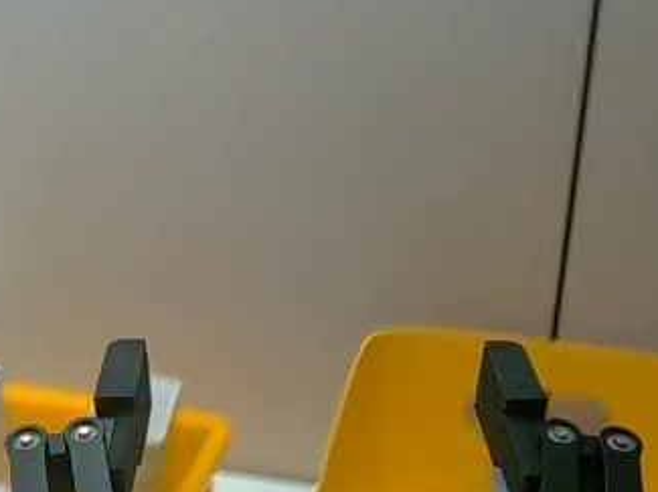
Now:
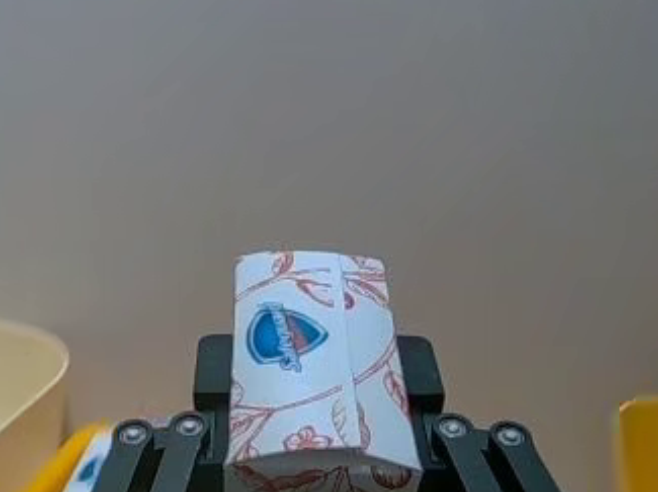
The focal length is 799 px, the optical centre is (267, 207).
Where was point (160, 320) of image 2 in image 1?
[6, 296]
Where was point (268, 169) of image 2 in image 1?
[88, 159]
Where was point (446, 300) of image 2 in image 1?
[238, 262]
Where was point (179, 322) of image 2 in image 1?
[22, 296]
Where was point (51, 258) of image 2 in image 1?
out of view
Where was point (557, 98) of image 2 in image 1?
[310, 91]
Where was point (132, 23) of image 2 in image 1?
out of view
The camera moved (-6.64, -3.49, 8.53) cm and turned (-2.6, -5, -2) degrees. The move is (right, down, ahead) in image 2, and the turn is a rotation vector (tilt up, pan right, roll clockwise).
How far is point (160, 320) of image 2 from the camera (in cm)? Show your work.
Match in image 1: (6, 296)
Lens distortion: small
Without the rotation = (6, 296) rotated by (2.6, 5, 2) degrees = (80, 250)
Parallax in x = 80 - 160 = -80 px
Pixels from centre = 80 - 267 = -187 px
Depth = (focal length * move right - pixels from centre * move ahead) / parallax = (799 * (-6.64) - (-187) * 8.53) / (-80) = (-5305.36 - (-1595.11)) / (-80) = -3710.25 / (-80) = 46.4 cm
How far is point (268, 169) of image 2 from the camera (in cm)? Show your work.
Match in image 1: (88, 159)
Lens distortion: small
Without the rotation = (88, 159) rotated by (2.6, 5, 2) degrees = (162, 119)
Parallax in x = 162 - 268 = -106 px
Pixels from centre = 162 - 267 = -105 px
Depth = (focal length * move right - pixels from centre * move ahead) / parallax = (799 * (-6.64) - (-105) * 8.53) / (-106) = (-5305.36 - (-895.65)) / (-106) = -4409.71 / (-106) = 41.6 cm
